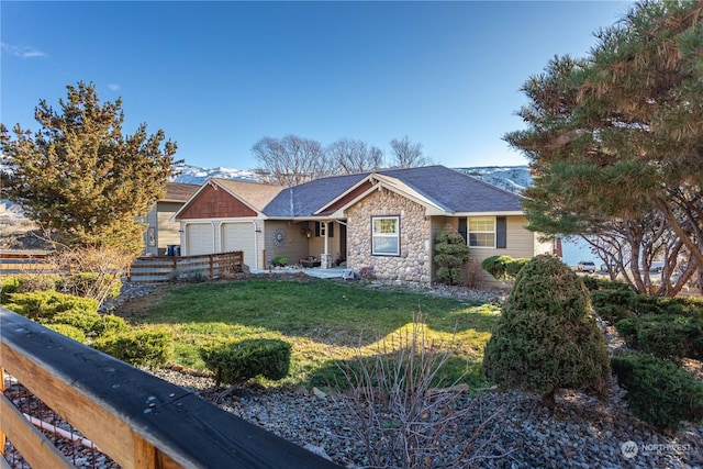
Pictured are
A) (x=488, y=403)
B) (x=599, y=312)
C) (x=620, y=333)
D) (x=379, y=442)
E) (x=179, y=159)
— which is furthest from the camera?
(x=179, y=159)

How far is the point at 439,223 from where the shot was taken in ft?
45.0

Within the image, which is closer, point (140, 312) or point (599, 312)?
point (599, 312)

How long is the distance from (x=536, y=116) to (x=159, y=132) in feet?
37.1

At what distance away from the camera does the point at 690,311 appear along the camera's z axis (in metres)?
5.82

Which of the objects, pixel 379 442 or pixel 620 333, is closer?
pixel 379 442

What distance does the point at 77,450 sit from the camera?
2.82m

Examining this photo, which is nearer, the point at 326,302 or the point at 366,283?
the point at 326,302

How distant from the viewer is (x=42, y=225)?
1041 cm

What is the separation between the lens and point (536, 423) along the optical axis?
12.0 ft

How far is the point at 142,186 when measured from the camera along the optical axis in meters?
11.9

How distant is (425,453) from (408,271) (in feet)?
37.0

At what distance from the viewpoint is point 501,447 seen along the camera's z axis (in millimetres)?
3209

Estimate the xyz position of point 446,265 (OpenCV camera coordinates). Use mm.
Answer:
(3340, 1081, 13219)

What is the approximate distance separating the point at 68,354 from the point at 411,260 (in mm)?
12677

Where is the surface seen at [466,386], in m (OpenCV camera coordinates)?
(1.33, 1.76, 4.36)

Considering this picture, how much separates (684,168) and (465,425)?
151 inches

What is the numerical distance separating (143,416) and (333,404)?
3.32m

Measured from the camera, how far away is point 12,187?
33.2 feet

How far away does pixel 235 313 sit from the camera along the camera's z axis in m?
8.81

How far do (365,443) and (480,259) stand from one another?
11724mm

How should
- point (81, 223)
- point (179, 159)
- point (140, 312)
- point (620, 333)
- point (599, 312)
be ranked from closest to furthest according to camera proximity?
1. point (620, 333)
2. point (599, 312)
3. point (140, 312)
4. point (81, 223)
5. point (179, 159)

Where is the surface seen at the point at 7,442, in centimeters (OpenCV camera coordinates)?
(-239, 144, 261)
